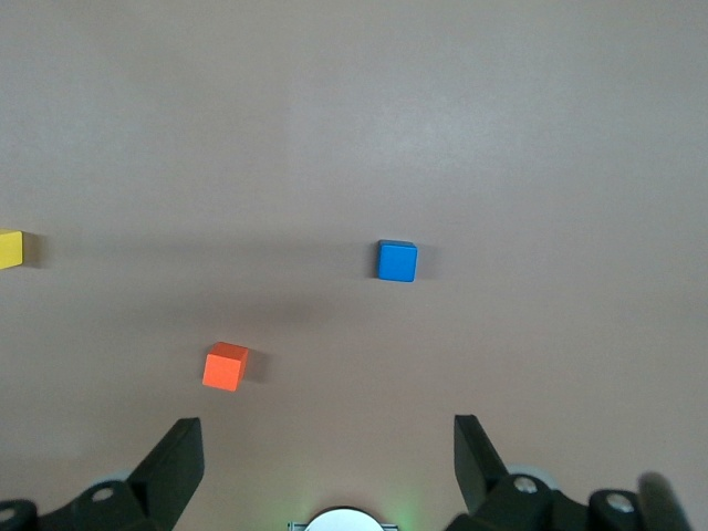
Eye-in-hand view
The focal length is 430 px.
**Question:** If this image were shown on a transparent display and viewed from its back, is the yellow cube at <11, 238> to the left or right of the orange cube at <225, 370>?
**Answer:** right

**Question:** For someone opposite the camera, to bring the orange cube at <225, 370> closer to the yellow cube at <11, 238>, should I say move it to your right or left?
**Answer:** right

